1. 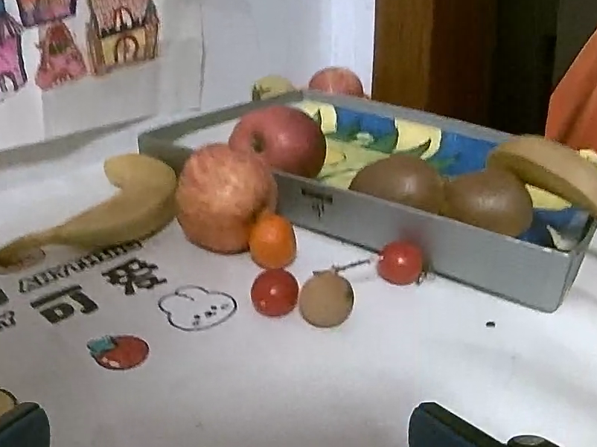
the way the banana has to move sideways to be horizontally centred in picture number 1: left.
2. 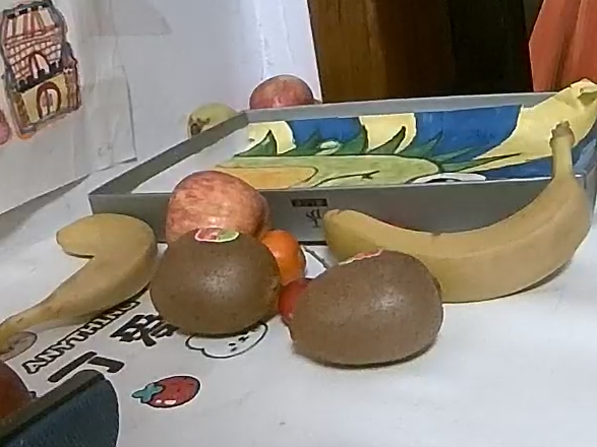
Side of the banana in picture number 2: right.
